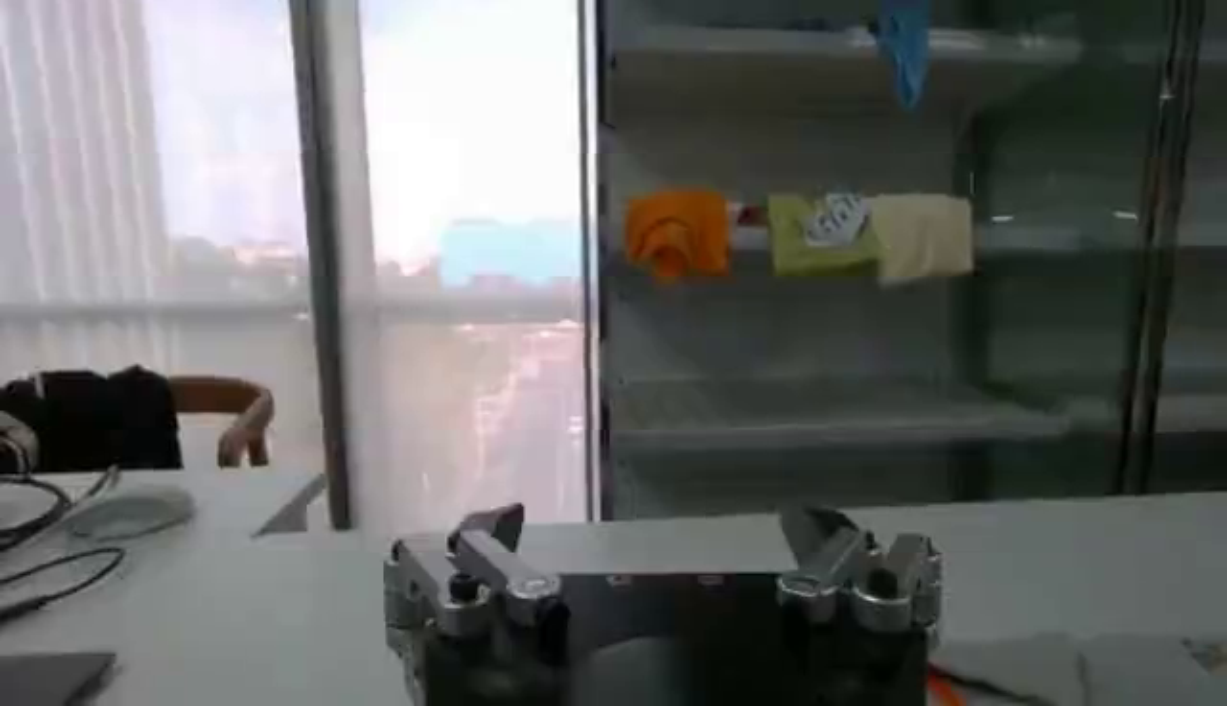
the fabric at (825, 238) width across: 18 cm.
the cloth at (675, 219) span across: 18 cm.
